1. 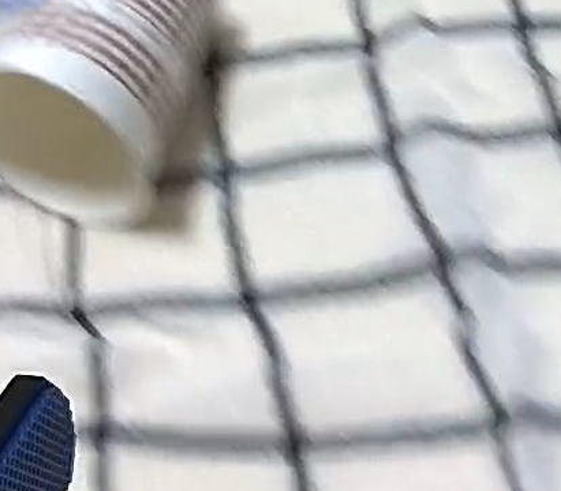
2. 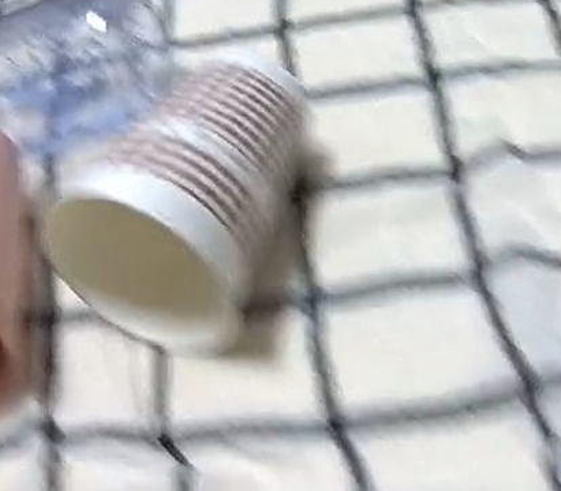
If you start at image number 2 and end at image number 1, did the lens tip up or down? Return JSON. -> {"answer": "down"}
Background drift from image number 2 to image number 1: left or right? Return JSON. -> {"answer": "left"}
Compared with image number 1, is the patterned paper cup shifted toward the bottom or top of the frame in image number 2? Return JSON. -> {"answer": "bottom"}
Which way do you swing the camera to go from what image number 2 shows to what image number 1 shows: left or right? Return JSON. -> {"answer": "right"}
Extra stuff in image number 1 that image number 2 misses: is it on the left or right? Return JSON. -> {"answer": "right"}
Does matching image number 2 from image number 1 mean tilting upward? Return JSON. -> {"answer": "yes"}
